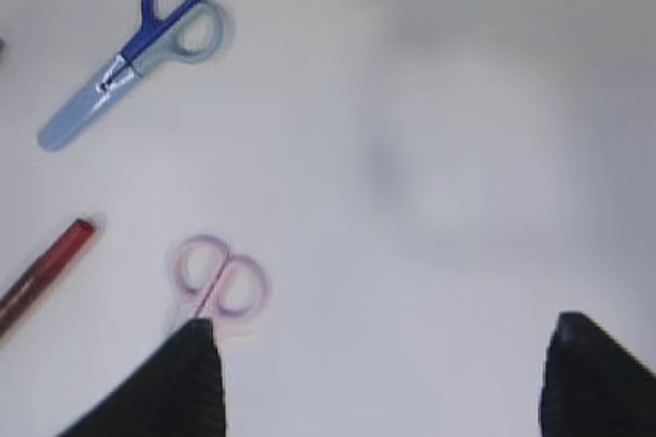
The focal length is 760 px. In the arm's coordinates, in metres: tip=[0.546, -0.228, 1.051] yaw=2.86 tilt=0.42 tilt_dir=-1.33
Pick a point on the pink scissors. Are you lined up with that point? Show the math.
Pink scissors: pixel (204, 299)
Spot straight below the gripper: (482, 196)
Error right in the image ≈ -0.143 m
Error up in the image ≈ -0.056 m
Image right, in the arm's axes = (cos(yaw), sin(yaw)) = (cos(2.86), sin(2.86)) = (-0.961, 0.278)
Image up, in the arm's axes = (-sin(yaw), cos(yaw)) = (-0.278, -0.961)
Move = error right × image right + error up × image up = -0.143 × (-0.961, 0.278) + (-0.056) × (-0.278, -0.961) = (0.153, 0.014) m
New position = tip + move = (0.546, -0.228) + (0.153, 0.014) = (0.699, -0.214) m
Distance to move = √(0.153² + 0.014²) = 0.154 m
Lined up (within 0.02 m)? 0.154 ≥ 0.02, so no
